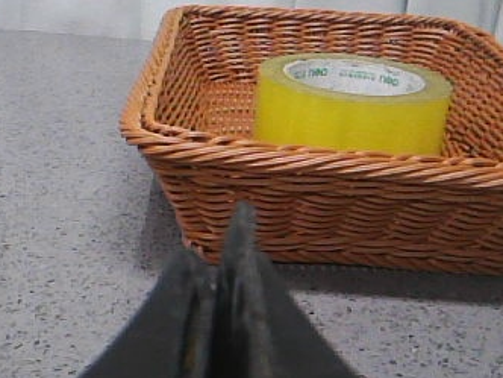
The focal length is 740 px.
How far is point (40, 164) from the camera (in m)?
0.439
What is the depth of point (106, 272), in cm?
32.8
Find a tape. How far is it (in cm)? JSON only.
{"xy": [317, 99], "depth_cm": 38.6}
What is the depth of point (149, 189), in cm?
41.6
